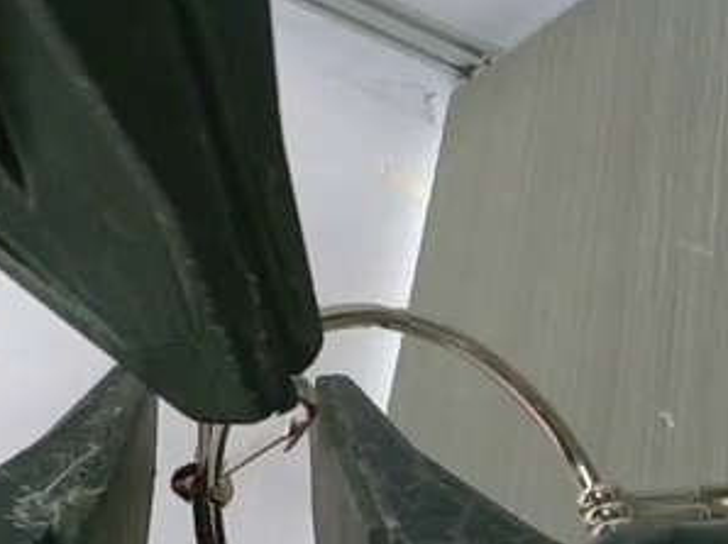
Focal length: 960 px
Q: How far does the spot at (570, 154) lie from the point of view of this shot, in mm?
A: I'd estimate 665 millimeters.
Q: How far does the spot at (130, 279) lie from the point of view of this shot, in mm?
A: I'd estimate 102 millimeters.
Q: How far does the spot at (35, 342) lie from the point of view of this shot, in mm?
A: I'd estimate 689 millimeters.
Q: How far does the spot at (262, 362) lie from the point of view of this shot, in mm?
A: I'd estimate 103 millimeters.
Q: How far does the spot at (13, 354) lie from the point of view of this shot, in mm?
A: I'd estimate 680 millimeters.
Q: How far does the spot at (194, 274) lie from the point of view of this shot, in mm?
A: I'd estimate 97 millimeters.
